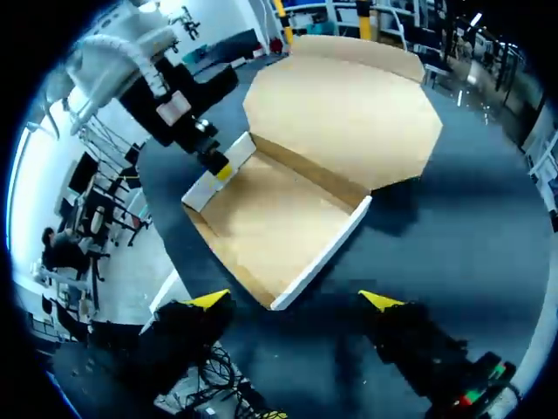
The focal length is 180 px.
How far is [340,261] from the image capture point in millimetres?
190

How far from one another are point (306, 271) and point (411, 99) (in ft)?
0.60

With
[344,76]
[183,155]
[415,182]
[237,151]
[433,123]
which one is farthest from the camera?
[183,155]

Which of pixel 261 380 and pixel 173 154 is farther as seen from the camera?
pixel 173 154

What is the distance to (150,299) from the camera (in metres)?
1.06

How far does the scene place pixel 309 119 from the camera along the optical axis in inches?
7.31

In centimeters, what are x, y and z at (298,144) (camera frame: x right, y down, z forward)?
(0.8, -9.5, 20.3)

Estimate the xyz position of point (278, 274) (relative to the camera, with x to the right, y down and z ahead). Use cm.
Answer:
(-1.4, 5.5, 19.6)

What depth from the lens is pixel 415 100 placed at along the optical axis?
0.11 metres

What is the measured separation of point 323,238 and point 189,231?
20.0cm

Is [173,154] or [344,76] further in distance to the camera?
[173,154]

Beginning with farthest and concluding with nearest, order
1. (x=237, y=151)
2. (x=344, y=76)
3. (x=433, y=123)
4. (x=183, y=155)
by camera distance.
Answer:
(x=183, y=155), (x=237, y=151), (x=344, y=76), (x=433, y=123)

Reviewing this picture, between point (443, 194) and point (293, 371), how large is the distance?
29.2cm

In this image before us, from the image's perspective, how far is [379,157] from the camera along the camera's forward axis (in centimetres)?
15.2

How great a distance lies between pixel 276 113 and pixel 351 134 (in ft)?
0.35

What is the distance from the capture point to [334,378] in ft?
0.46

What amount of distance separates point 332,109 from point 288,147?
73 millimetres

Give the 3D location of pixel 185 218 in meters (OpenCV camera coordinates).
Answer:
(-0.174, -0.009, 0.263)

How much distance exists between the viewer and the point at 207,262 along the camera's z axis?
0.23 m

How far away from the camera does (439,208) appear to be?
0.18 meters

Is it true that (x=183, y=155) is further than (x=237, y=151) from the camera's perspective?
Yes

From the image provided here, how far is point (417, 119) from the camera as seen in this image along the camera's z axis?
0.374 feet

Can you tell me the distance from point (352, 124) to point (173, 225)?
304 mm
